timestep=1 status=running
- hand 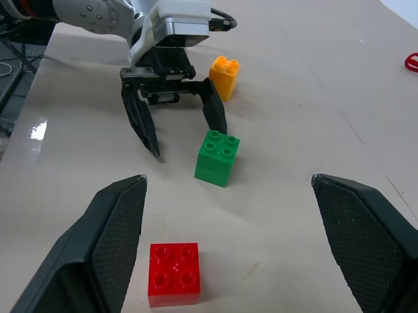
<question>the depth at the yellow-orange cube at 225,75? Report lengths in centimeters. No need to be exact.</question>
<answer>29cm.</answer>
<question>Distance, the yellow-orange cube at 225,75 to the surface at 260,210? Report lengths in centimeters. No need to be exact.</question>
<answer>15cm.</answer>
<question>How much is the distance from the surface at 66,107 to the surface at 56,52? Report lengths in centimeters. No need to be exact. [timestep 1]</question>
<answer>11cm.</answer>
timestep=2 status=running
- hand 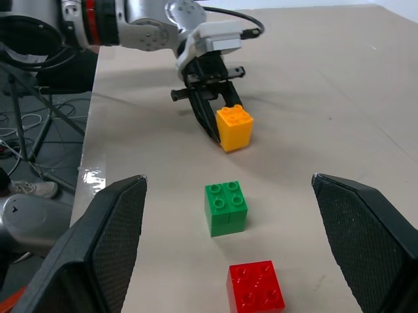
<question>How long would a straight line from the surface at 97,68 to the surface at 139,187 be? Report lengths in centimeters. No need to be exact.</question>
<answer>36cm.</answer>
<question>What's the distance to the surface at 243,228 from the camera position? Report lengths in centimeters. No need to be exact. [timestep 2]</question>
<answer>20cm.</answer>
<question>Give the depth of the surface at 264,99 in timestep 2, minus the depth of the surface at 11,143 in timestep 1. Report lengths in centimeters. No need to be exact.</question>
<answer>11cm.</answer>
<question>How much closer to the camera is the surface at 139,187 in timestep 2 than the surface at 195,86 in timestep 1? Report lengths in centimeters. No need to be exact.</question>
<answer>18cm.</answer>
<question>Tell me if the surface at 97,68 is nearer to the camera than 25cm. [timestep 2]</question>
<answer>No.</answer>
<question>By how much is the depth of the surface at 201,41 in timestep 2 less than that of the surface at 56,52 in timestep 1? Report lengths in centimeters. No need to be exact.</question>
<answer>9cm.</answer>
